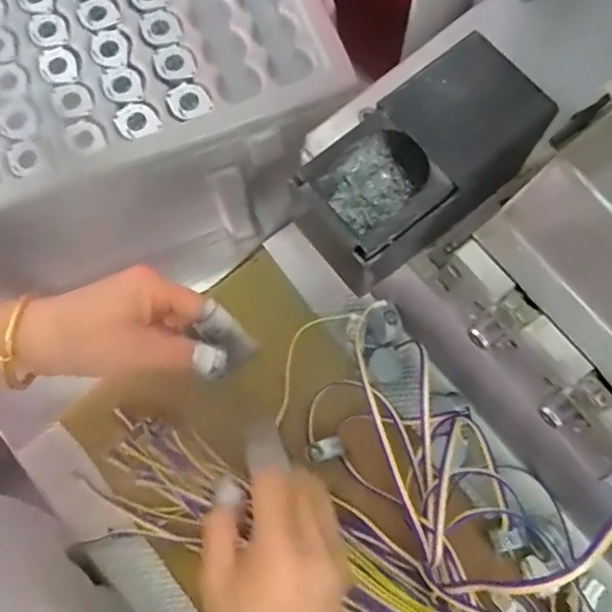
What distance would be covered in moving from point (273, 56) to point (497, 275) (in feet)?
0.771

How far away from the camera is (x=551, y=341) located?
22.6cm

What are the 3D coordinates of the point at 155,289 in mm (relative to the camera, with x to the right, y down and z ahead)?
(-83, -9, 308)

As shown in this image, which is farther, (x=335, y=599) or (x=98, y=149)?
(x=98, y=149)

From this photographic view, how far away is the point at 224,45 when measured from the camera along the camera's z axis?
378 millimetres

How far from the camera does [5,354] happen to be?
284mm

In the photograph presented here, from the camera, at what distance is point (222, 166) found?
0.373 m

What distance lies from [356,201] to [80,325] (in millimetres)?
161

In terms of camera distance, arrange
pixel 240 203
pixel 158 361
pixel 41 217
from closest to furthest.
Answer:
pixel 158 361, pixel 41 217, pixel 240 203

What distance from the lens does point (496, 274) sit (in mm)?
235

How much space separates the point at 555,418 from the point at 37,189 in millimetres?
318

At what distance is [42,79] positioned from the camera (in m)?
0.373

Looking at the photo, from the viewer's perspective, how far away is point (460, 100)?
24.8cm

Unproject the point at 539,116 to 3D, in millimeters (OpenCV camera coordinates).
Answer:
(104, -84, 247)

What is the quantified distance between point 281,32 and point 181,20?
6.9cm

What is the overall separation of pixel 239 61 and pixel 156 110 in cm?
6.5

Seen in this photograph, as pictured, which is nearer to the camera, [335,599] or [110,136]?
[335,599]

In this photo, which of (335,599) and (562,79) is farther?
(562,79)

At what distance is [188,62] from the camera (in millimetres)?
372

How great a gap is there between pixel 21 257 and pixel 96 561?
8.33 inches

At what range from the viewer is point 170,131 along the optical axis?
0.352 metres

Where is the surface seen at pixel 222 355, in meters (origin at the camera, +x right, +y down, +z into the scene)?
(-0.050, 0.029, 0.332)

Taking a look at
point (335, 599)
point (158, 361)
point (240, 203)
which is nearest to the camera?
point (335, 599)
